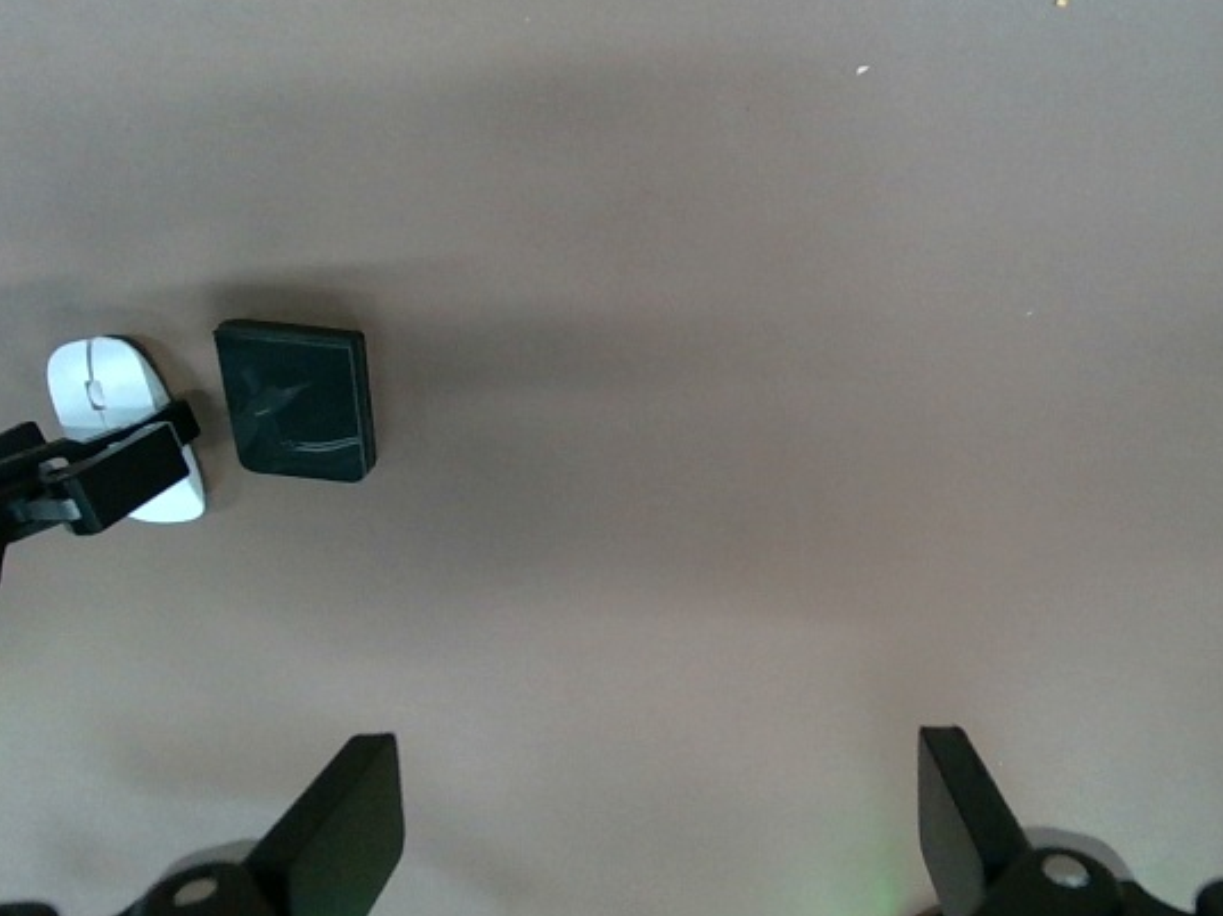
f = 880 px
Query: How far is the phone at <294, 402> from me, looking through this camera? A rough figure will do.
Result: 45 centimeters or so.
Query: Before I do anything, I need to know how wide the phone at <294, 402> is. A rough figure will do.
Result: 8 centimeters wide.
